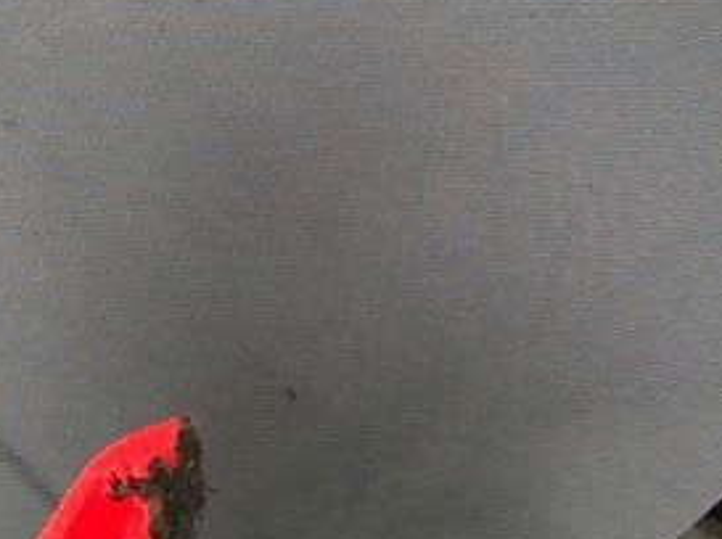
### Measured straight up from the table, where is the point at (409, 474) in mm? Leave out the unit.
0

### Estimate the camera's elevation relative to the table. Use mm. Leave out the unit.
197

